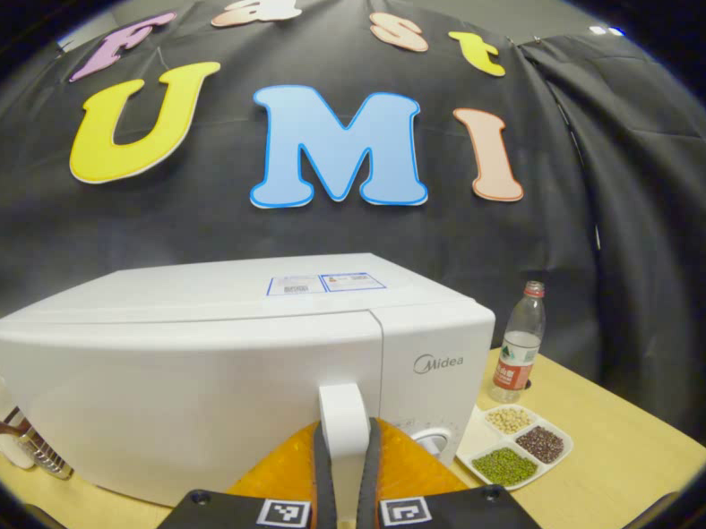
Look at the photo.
Could you estimate how far the food tray at (516, 434) is from the camera (cm)? Reply in plain English.
Answer: I'd estimate 29.4 centimetres.
Estimate how far from the lens the white box-shaped microwave oven at (233, 358) is. [cm] Reply in plain English.
Answer: Approximately 12.3 centimetres.
Out of the point at (299, 459) and the point at (196, 194), which is closer in? Reply in plain English.
Answer: That would be the point at (299, 459).
Between the white box-shaped microwave oven at (233, 358) and the food tray at (516, 434), how far is it (cm)? Reply in plain English.
Answer: The distance is about 41.0 centimetres.
